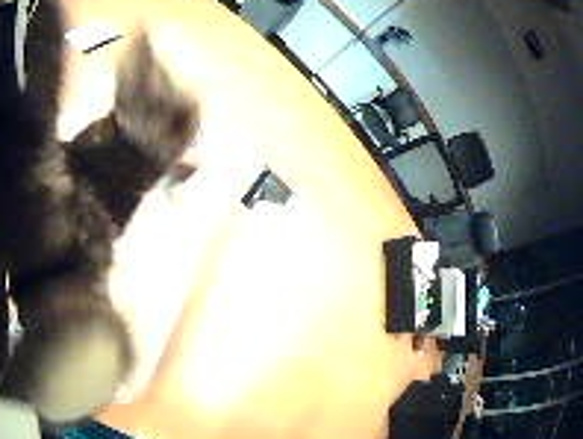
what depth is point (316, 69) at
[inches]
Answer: 93.0
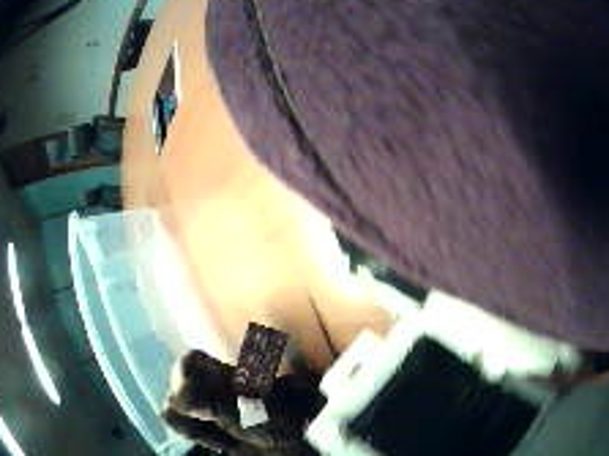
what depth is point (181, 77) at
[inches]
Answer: 8.3
